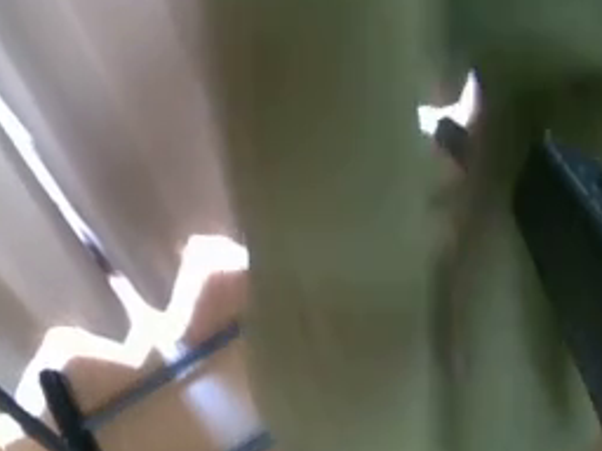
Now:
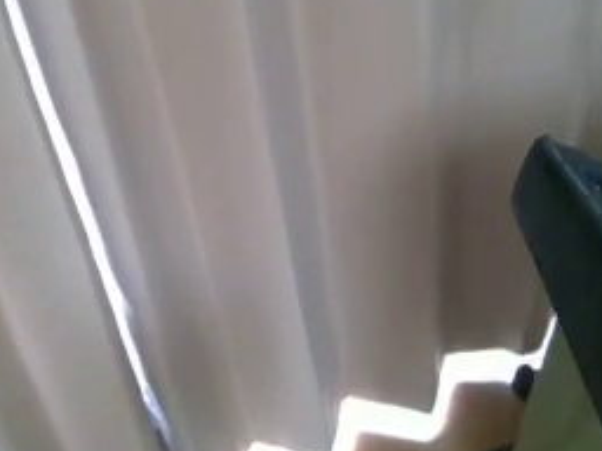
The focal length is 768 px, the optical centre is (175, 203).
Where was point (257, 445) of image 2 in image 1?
[195, 237]
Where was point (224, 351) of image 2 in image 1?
[140, 155]
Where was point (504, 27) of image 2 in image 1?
out of view
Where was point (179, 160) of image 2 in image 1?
out of view
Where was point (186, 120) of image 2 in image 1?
out of view
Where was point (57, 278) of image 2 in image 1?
out of view
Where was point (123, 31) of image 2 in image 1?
out of view
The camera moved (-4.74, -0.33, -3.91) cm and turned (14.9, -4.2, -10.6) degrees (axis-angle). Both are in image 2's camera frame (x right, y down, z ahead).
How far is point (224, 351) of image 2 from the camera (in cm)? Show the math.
Same point in image 1: (140, 155)
Lens distortion: small
Corrected for the turn = (140, 155) rotated by (-14.9, 4.2, 10.6) degrees = (187, 355)
Disparity in x = 187 - 224 = -37 px
Pixels from centre = 187 - 175 = 12 px
Depth = (focal length · move right - pixels from centre · move ahead) / disparity = (768 · (-4.74) - 12 · (-3.91)) / (-37) = (-3640.32 - (-46.92)) / (-37) = -3593.4 / (-37) = 97.1 cm
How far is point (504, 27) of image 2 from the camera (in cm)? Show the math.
Same point in image 1: out of view, so can't triangulate
Estimated depth ≈ 80.0 cm
